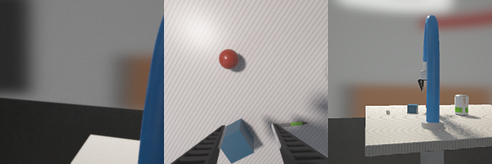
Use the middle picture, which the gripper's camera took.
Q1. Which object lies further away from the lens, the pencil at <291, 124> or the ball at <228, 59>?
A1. Farther: the pencil

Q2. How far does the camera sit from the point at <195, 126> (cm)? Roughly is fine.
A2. The point at <195, 126> sits about 27 cm away.

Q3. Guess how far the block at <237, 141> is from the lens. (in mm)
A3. 218 mm, roughly.

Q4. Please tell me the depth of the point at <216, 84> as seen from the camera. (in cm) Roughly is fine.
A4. I'd estimate 25 cm.

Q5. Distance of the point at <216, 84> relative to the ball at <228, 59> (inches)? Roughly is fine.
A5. Just about 3 in.

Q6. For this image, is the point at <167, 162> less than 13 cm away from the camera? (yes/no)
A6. no

